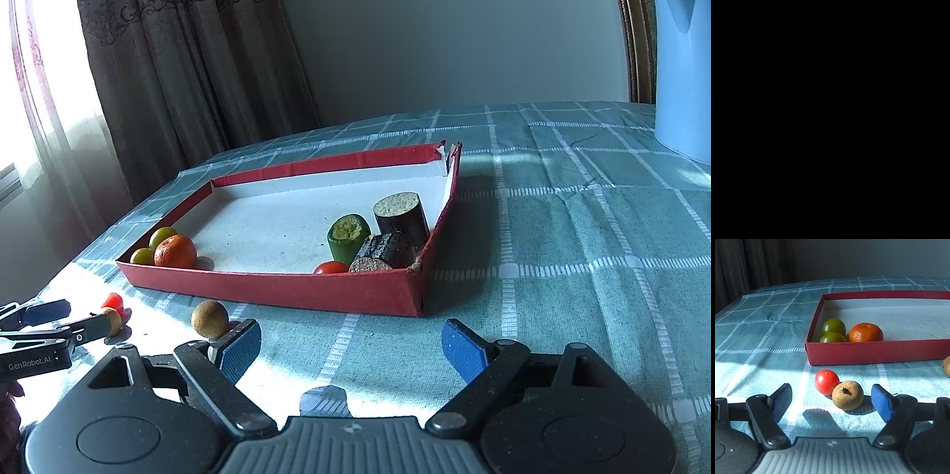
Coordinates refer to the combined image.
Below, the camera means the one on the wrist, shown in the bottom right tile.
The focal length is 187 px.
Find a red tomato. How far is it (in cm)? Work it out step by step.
Location: (826, 381)
Edges: (818, 391), (833, 371)
Size in the image = √((833 - 818)² + (391 - 371)²) = 25 px
True size ≈ 2.5 cm
Depth = focal length × true size / size in the image = 187 × 2.5 / 25 = 18.7 cm
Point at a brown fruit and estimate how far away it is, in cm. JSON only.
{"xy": [847, 395], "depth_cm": 15.9}
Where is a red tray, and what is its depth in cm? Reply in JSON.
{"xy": [886, 351], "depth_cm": 21.1}
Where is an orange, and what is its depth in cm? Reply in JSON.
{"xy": [866, 332], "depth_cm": 22.9}
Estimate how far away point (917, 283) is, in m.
0.540
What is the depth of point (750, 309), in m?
0.464
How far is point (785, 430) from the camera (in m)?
0.149
